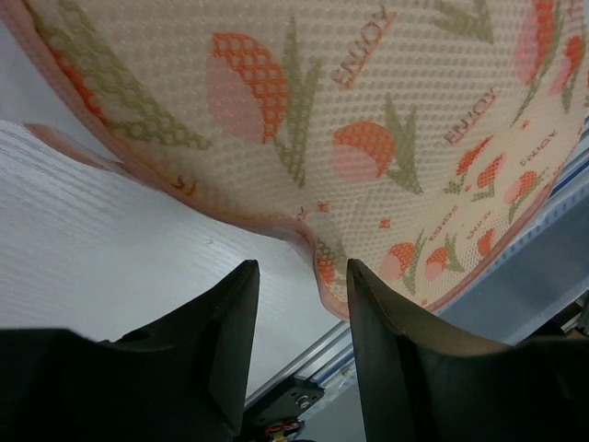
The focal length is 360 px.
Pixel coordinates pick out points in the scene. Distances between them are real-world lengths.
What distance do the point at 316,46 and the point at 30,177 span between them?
0.106 metres

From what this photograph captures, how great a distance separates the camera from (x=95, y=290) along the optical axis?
166 millimetres

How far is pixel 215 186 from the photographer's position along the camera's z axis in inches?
3.79

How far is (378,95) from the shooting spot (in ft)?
0.347

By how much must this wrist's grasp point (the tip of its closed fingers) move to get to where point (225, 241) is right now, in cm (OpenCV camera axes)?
(-3.9, -0.9, 3.5)

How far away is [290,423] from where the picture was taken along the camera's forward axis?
38.1cm

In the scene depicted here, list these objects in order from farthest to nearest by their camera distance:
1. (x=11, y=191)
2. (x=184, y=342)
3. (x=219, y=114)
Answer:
(x=11, y=191) → (x=219, y=114) → (x=184, y=342)

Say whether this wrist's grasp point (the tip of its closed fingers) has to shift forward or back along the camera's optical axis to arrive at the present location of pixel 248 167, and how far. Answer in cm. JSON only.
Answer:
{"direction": "back", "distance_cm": 4.9}

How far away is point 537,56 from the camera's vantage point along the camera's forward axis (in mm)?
125

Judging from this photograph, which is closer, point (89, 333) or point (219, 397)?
point (219, 397)

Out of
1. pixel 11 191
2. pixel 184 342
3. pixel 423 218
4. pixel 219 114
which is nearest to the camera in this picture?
pixel 184 342

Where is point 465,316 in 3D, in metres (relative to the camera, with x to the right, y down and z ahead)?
(0.205, 0.117, 0.440)

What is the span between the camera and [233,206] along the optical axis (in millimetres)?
104

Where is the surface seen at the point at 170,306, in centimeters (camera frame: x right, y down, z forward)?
(-7.0, 4.6, 19.6)

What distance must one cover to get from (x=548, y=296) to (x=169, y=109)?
68.3 centimetres

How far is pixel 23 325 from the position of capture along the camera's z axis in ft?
0.523

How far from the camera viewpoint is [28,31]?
0.202 feet

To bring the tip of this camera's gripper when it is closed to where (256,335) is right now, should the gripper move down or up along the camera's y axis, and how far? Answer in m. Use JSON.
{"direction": "down", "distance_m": 0.062}

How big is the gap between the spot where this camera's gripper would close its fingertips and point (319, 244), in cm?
1.6

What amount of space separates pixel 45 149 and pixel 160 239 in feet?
0.196

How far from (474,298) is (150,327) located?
1.363 feet

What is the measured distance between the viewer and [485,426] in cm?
4.0

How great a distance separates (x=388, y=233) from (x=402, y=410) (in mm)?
98

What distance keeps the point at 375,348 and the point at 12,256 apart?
14.0 centimetres

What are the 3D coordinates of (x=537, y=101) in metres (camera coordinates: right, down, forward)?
(0.099, -0.050, 0.148)

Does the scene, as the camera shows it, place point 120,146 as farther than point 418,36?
No
